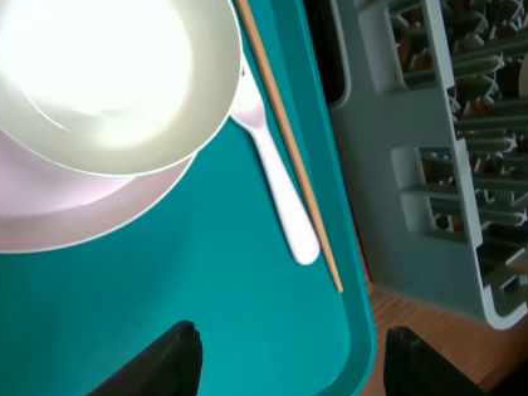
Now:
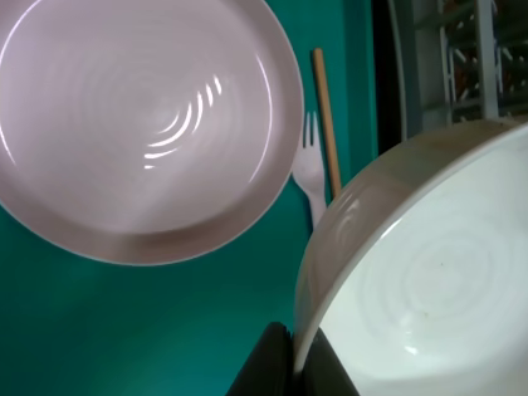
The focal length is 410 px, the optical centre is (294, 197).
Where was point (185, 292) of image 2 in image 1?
[142, 260]
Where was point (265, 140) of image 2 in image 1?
[191, 76]
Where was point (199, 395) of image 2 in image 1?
hidden
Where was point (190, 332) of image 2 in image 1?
[158, 299]
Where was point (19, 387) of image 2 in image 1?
out of view
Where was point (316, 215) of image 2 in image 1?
[265, 149]
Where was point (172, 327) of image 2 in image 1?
[138, 299]
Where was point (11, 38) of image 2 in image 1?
out of view
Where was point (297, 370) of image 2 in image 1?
on the gripper
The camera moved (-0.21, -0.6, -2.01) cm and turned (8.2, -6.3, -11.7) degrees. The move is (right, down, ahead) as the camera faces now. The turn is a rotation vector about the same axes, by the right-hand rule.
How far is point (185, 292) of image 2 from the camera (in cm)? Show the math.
Match in image 1: (142, 260)
Lens distortion: small
Corrected for the turn = (142, 260) rotated by (-8.2, 6.3, 11.7) degrees = (173, 290)
Shift in x = 173 - 185 = -12 px
Pixels from centre = 173 - 294 = -121 px
Depth = (focal length * move right - pixels from centre * move ahead) / shift = (410 * (-0.21) - (-121) * (-2.01)) / (-12) = (-86.1 - 243.21) / (-12) = -329.31 / (-12) = 27.4 cm
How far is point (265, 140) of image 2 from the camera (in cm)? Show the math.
Match in image 1: (191, 76)
Lens distortion: small
Corrected for the turn = (191, 76) rotated by (-8.2, 6.3, 11.7) degrees = (260, 126)
Shift in y = 126 - 140 = -14 px
Pixels from centre = 126 - 197 = -71 px
Depth = (focal length * move down - pixels from centre * move ahead) / shift = (410 * (-0.6) - (-71) * (-2.01)) / (-14) = (-246 - 142.71) / (-14) = -388.71 / (-14) = 27.8 cm
